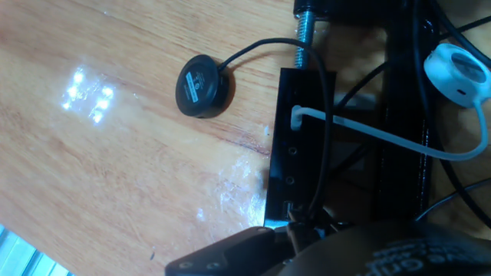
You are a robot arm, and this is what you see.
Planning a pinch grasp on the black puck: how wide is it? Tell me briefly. The real width of the black puck is roughly 2.1 in.
